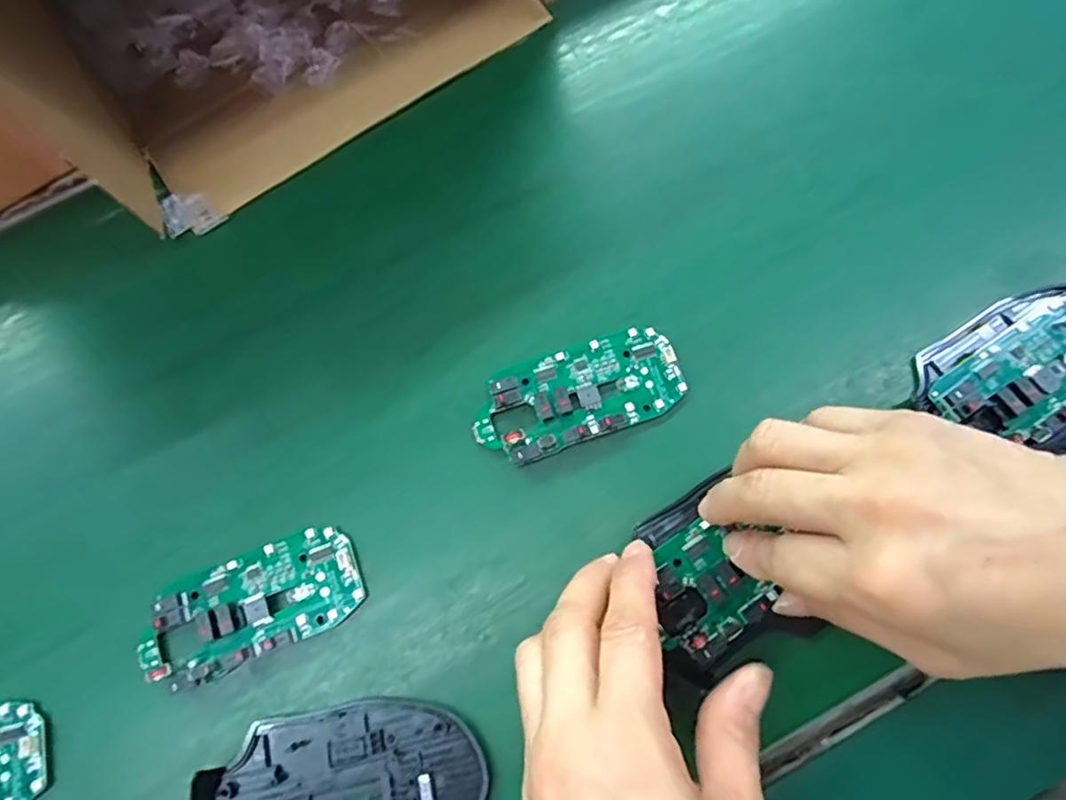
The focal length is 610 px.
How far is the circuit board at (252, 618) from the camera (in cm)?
27.0
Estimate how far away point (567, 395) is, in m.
0.280
